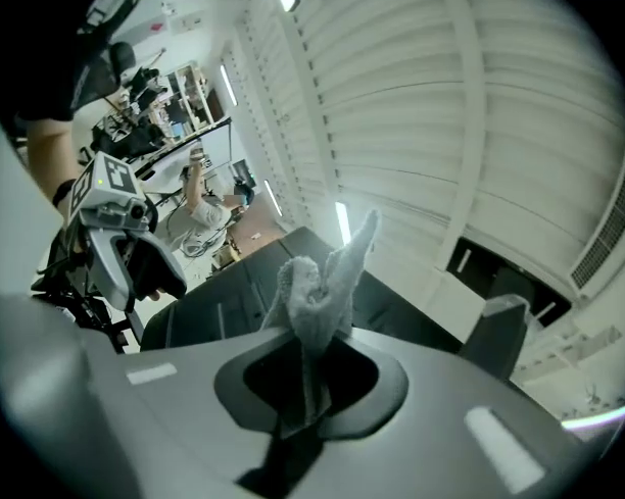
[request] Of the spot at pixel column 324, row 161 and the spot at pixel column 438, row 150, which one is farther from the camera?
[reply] spot at pixel column 324, row 161
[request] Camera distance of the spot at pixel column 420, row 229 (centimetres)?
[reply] 140
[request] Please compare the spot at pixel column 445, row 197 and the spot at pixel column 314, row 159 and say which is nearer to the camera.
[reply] spot at pixel column 445, row 197
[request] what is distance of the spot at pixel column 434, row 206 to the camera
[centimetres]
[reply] 114
